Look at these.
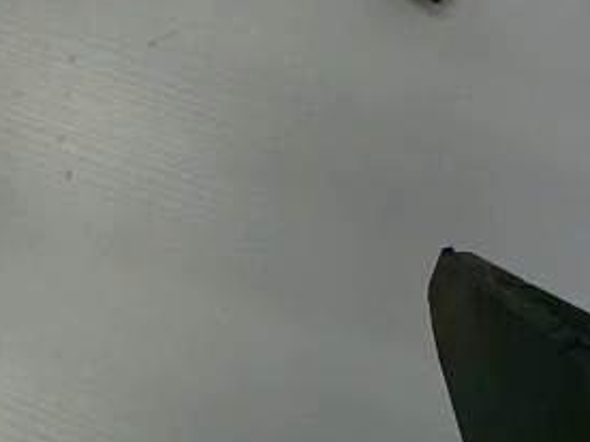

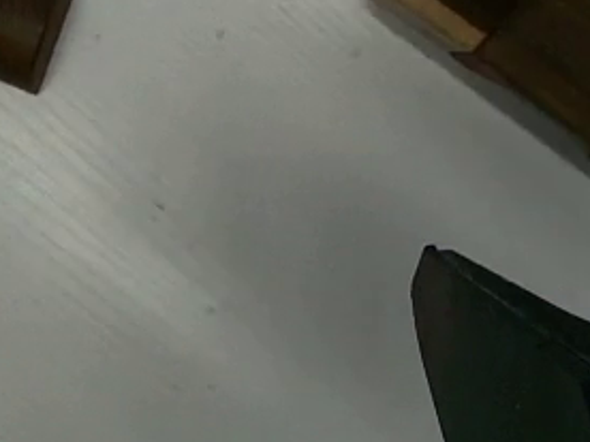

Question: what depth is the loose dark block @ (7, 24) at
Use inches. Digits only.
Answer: 8.8

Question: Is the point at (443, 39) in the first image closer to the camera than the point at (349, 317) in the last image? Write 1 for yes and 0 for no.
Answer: 0

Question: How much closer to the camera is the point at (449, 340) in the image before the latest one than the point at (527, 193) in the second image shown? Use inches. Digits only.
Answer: 4.4

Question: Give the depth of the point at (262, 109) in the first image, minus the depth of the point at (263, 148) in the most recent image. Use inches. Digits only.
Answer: 4.5

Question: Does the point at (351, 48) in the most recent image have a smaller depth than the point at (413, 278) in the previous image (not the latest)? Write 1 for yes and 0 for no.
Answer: 1

